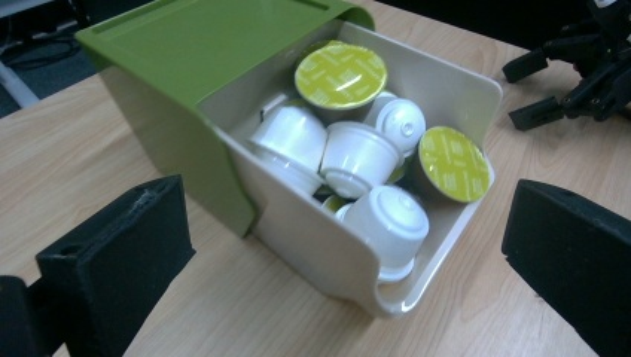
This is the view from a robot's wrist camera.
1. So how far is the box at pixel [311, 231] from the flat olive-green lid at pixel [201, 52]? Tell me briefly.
The distance is about 124 millimetres.
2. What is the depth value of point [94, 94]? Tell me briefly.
Roughly 372 millimetres.
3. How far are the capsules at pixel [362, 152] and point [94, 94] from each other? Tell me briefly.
350 millimetres
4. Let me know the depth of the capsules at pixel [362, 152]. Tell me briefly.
I'd say 184 millimetres.
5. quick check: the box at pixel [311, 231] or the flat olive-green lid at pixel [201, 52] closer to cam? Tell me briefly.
It's the box.
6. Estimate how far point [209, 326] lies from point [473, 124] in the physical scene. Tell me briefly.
That's roughly 219 millimetres.
